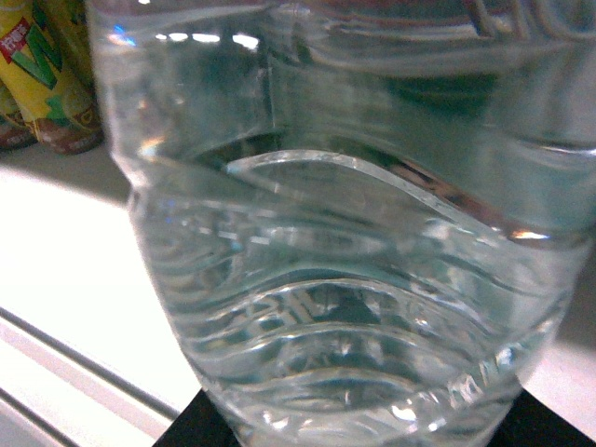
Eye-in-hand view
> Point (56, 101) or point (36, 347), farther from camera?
Point (56, 101).
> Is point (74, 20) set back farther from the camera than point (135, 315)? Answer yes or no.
Yes.
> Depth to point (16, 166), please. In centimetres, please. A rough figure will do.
About 38 centimetres.
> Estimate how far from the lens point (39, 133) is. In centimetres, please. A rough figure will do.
About 36 centimetres.
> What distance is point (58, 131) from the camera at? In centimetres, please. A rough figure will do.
About 36 centimetres.
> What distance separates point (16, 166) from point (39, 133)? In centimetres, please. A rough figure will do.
About 5 centimetres.
